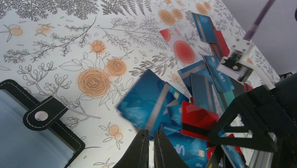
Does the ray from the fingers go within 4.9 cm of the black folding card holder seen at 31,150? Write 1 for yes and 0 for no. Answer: 0
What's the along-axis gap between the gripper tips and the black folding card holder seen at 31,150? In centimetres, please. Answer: Approx. 2.3 cm.
